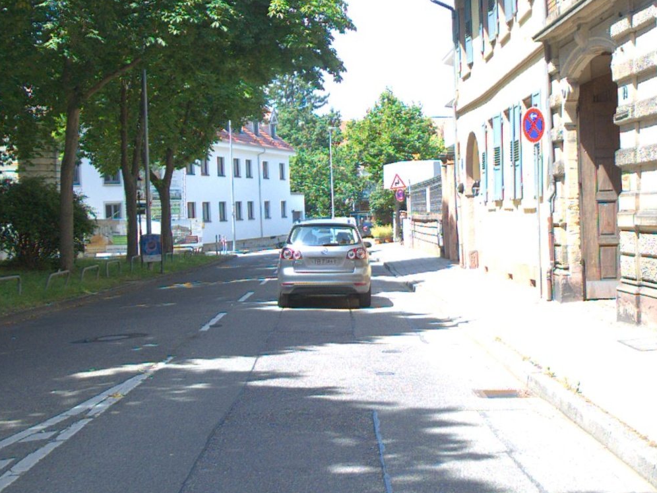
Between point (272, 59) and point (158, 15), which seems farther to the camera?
point (272, 59)

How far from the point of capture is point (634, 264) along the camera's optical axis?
1347 cm

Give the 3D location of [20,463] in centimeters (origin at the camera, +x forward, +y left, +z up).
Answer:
(718, 204, -137)

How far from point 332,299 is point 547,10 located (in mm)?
6037

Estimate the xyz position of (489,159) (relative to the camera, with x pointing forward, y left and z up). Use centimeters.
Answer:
(2631, -401, 206)

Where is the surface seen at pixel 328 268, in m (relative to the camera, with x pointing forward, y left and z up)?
(18.76, -0.01, -0.37)

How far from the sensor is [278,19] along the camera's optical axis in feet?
94.7

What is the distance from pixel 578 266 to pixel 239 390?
8774 mm

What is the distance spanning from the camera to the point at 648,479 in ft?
21.3

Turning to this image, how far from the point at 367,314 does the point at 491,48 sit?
32.5ft

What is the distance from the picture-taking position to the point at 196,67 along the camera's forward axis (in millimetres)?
33286

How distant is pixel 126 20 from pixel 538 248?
1704cm

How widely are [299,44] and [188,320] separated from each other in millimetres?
13366

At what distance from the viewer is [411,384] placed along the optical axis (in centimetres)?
1068

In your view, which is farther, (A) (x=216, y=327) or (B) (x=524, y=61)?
(B) (x=524, y=61)

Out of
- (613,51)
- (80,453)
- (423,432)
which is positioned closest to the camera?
(80,453)

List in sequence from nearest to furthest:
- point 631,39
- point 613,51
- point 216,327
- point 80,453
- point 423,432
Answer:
point 80,453, point 423,432, point 631,39, point 613,51, point 216,327

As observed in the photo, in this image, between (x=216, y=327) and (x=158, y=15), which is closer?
(x=216, y=327)

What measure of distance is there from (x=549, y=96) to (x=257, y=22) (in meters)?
14.3

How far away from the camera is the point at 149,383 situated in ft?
35.3

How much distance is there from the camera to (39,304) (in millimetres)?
23156

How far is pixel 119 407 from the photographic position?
915cm

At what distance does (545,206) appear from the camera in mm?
18997
